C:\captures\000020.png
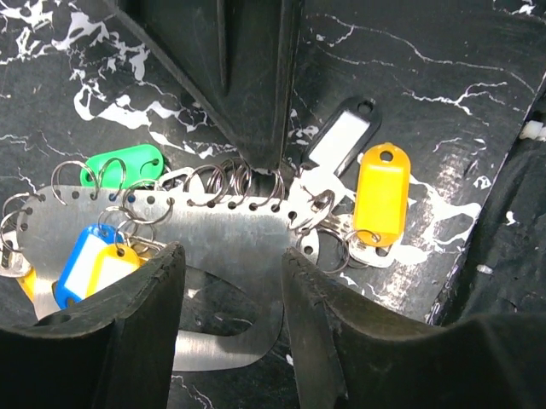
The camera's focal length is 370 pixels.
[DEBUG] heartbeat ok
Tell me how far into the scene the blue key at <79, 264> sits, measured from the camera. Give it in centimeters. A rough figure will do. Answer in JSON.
{"value_cm": 16}
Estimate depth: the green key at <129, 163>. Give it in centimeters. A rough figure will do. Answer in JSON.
{"value_cm": 19}
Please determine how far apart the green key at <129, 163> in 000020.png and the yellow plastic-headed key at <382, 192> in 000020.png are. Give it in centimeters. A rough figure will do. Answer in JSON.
{"value_cm": 13}
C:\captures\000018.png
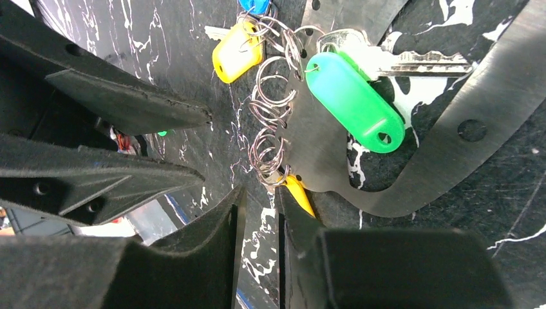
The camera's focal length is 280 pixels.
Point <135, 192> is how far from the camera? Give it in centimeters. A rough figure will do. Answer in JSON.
{"value_cm": 16}
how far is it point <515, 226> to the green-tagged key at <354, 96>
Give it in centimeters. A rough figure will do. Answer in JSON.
{"value_cm": 7}
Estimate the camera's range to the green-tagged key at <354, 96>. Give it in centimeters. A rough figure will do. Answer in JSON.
{"value_cm": 11}
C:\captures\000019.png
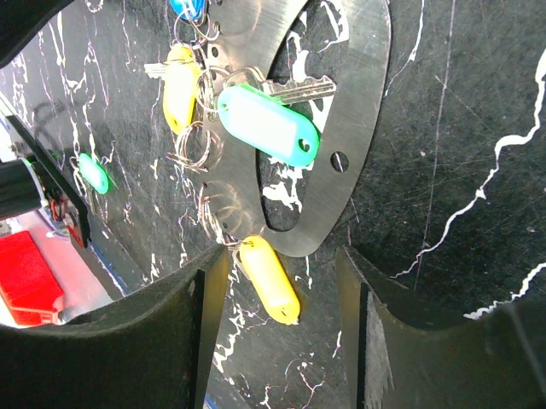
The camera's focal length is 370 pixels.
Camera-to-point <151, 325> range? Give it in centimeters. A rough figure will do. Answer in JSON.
{"value_cm": 7}
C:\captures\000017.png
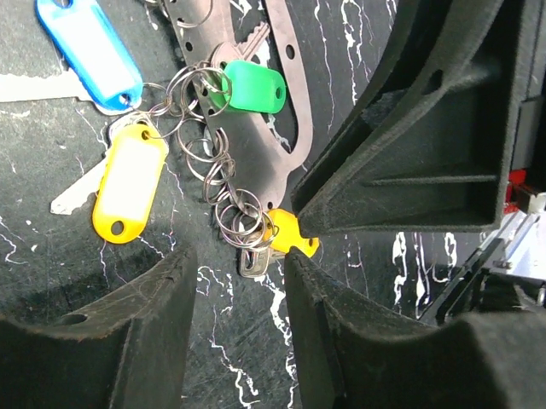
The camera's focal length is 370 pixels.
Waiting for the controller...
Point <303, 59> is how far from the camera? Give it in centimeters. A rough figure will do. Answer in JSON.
{"value_cm": 22}
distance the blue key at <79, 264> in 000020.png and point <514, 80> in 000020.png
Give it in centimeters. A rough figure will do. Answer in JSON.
{"value_cm": 22}
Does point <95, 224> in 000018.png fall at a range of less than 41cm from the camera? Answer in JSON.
{"value": true}
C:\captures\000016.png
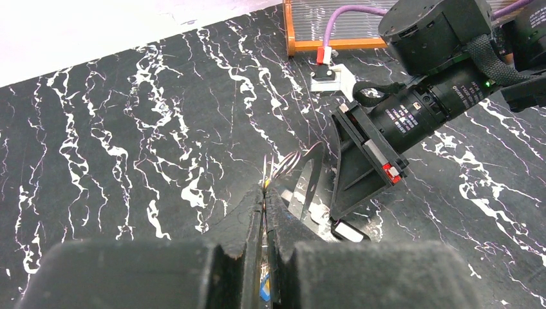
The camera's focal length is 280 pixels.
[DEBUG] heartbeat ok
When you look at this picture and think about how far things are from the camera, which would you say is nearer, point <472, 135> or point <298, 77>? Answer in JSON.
{"value": "point <472, 135>"}
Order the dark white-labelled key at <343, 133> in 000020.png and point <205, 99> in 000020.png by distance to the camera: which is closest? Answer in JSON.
{"value": "point <205, 99> in 000020.png"}
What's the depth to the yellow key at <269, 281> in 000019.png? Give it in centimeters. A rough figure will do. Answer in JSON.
{"value_cm": 19}
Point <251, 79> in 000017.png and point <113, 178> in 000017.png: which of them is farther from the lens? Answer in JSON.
{"value": "point <251, 79> in 000017.png"}
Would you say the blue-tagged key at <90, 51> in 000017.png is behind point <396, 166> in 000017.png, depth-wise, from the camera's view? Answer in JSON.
{"value": false}
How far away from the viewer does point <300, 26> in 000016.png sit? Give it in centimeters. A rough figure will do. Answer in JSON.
{"value_cm": 52}
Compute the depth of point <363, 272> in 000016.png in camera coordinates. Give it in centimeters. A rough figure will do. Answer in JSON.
{"value_cm": 3}
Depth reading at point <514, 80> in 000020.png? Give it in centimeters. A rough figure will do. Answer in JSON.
{"value_cm": 18}
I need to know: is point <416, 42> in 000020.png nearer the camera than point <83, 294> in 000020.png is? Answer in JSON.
{"value": false}
